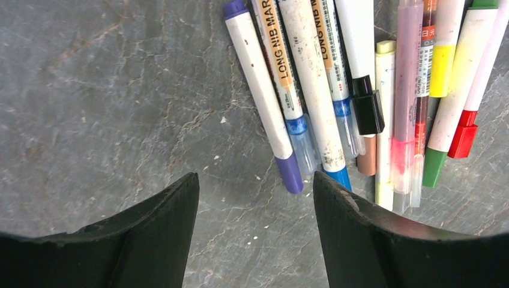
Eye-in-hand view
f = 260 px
The white pen lies ahead of the gripper tips, along the gripper axis, by 0.03 m.
The off-center distance of the purple cap from the gripper centerline is 0.02 m to the right.
The distance from the camera to the purple cap comes out to 0.17 m.
